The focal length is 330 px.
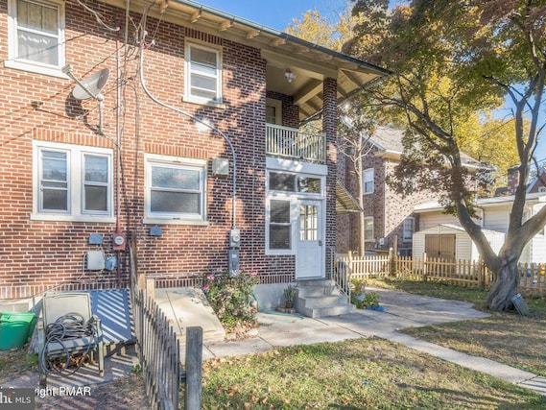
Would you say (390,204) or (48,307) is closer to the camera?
(48,307)

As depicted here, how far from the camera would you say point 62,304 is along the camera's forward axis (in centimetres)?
541

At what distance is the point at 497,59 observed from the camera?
927 centimetres

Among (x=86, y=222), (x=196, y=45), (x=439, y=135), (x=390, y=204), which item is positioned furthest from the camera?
(x=390, y=204)

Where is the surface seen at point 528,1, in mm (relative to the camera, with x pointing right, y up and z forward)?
(6211, 4949, 8072)

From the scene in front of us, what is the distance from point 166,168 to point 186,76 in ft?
7.48

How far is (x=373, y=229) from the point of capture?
68.0ft

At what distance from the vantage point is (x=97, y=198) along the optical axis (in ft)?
23.2

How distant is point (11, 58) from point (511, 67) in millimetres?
12410

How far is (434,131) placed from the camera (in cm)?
1047

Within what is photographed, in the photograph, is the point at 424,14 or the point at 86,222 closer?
the point at 86,222

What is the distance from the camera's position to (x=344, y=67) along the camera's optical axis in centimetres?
983

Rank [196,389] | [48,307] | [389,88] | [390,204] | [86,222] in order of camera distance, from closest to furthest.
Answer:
[196,389]
[48,307]
[86,222]
[389,88]
[390,204]

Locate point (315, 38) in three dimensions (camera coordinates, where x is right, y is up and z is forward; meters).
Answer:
(2.27, 8.92, 17.91)

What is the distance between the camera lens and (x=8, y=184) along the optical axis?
6255 mm

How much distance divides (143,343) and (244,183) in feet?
15.6

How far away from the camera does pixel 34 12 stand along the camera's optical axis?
6.67m

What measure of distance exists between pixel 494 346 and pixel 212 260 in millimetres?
6046

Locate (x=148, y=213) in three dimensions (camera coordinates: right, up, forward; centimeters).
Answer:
(-279, -19, 748)

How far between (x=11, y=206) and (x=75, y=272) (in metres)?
1.67

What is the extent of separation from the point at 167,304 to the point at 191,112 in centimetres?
441

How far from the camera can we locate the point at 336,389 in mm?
4334

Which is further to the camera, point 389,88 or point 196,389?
point 389,88
